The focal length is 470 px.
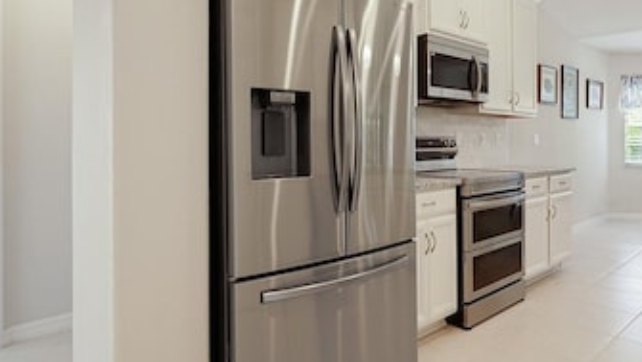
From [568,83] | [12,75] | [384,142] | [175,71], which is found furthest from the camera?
[568,83]

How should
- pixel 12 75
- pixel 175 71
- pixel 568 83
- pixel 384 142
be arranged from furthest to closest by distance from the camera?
pixel 568 83 > pixel 12 75 > pixel 384 142 > pixel 175 71

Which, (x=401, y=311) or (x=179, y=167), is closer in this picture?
(x=179, y=167)

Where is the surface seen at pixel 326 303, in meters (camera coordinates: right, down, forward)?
(0.03, 0.45, 1.83)

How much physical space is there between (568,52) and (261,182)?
5.38 meters

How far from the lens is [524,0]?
152 inches

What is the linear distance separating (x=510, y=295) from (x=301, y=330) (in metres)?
1.94

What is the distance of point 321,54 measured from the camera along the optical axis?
173 centimetres

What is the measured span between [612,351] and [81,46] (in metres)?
2.86

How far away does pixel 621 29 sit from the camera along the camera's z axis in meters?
5.22

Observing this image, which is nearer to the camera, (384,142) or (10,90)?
(384,142)

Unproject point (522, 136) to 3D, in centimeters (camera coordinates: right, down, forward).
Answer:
(209, -46, 469)

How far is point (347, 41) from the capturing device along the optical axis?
5.90 ft

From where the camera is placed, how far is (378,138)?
1.96 m

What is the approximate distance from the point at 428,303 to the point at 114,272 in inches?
64.3

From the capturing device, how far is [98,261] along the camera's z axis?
5.34ft

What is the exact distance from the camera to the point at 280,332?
1722mm

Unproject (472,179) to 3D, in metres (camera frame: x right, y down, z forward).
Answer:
(0.89, -0.02, 2.69)

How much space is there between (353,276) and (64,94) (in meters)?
2.28

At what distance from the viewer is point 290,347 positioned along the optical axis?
1.75 m

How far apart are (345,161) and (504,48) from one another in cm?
252

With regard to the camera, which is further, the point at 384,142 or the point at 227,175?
the point at 384,142

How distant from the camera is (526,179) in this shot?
10.9 feet
